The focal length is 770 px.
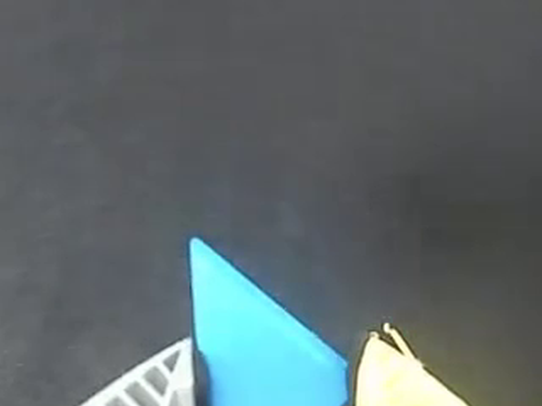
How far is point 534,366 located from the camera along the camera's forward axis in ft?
0.653

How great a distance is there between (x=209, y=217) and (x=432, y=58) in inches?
2.59

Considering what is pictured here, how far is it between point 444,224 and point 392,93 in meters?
0.035

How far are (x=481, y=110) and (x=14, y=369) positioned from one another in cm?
13.3

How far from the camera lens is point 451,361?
198mm

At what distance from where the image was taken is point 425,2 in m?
0.184

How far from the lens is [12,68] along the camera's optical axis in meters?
0.182

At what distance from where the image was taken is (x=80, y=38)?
0.182 meters

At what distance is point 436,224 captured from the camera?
0.631 ft

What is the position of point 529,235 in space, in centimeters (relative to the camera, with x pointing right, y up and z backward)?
(6.5, -0.8, -19.4)

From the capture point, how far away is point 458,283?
0.195m

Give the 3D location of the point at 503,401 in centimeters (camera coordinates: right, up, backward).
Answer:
(6.1, -5.2, -20.0)

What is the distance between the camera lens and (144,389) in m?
0.111

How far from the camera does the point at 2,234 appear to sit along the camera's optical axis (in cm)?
18.8

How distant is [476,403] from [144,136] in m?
0.110

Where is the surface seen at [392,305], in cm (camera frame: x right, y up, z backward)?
(3.1, -2.6, -19.5)

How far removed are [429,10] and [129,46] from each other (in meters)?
0.071
